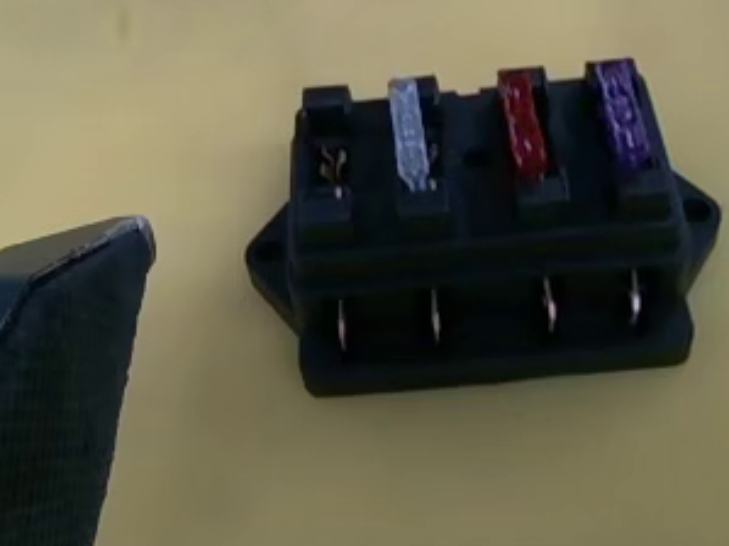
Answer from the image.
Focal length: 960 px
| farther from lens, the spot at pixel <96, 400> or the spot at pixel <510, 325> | The spot at pixel <510, 325> |
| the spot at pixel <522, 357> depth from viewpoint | 151 mm |
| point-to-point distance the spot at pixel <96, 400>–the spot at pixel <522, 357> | 80 mm |
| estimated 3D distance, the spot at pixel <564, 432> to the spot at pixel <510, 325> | 18 mm |
